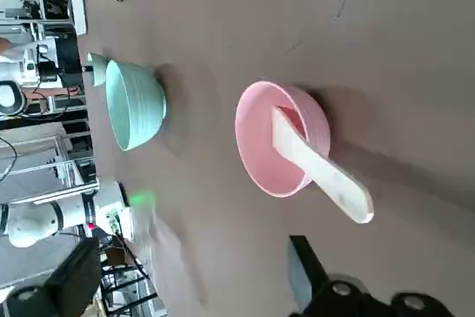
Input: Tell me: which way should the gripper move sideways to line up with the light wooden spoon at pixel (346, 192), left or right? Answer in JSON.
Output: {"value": "right"}
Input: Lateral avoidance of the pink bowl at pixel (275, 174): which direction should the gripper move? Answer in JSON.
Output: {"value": "left"}
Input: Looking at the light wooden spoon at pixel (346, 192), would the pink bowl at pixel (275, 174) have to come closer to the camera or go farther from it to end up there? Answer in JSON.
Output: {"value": "closer"}
